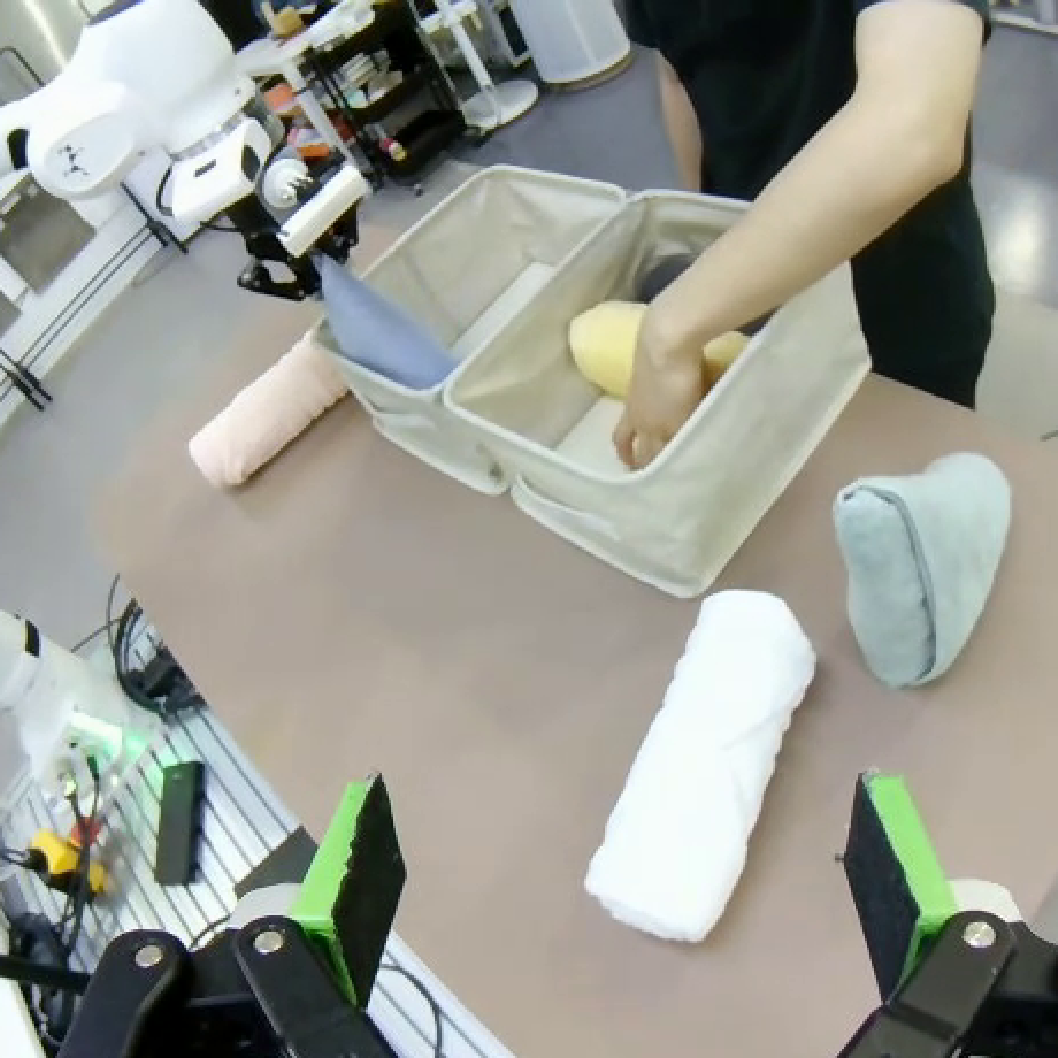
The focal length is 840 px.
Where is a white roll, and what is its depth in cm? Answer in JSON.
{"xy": [668, 861], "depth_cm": 46.3}
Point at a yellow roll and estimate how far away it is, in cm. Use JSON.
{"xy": [601, 334], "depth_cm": 70.7}
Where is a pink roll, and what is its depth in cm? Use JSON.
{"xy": [279, 403], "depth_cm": 86.9}
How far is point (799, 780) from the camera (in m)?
0.534
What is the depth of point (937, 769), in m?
0.504
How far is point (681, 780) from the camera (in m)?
0.482
